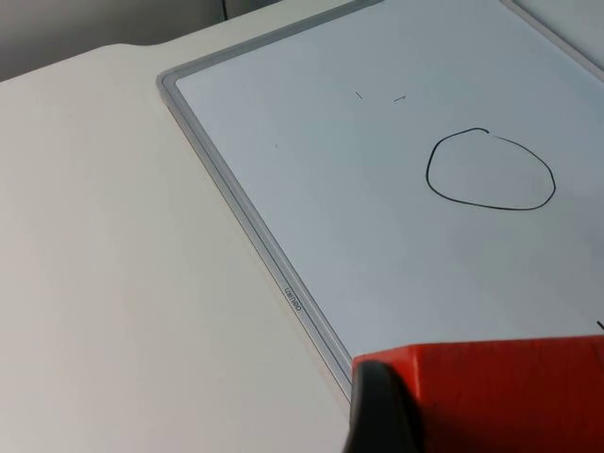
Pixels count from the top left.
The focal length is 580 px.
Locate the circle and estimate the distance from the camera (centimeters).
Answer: 491,170, 50.8 cm
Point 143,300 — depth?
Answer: 45.0 cm from the camera.
